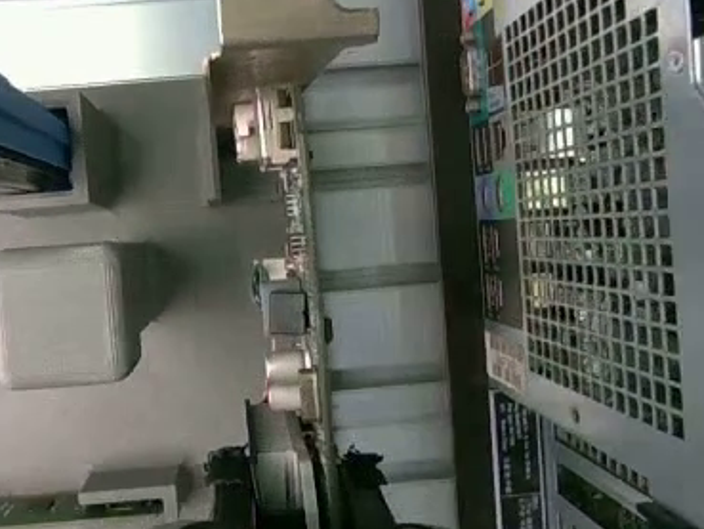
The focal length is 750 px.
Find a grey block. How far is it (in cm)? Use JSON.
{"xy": [134, 484], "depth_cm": 27.4}
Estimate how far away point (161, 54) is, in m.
0.289
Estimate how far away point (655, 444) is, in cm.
16.6
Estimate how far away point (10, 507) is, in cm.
28.1
